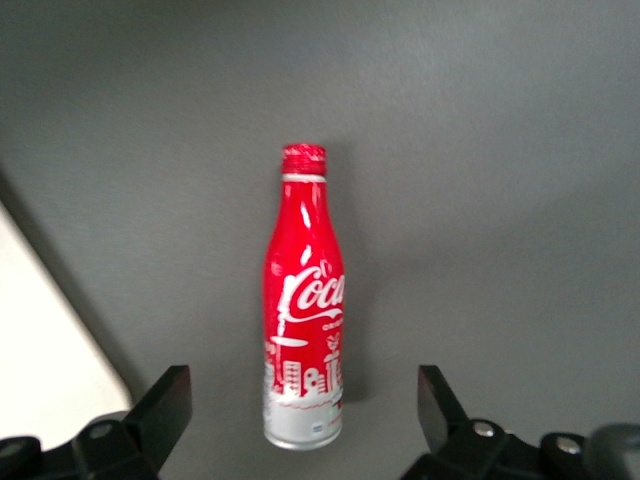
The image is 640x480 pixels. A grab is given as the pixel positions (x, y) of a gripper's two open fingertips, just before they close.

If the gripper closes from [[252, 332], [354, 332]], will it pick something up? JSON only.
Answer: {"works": true}

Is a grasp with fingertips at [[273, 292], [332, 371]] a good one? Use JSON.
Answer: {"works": false, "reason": "too_narrow"}

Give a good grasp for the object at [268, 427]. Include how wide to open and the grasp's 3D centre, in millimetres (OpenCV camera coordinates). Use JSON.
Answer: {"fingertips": [[248, 291], [360, 291]], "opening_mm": 74, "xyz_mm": [-13, 33, 253]}

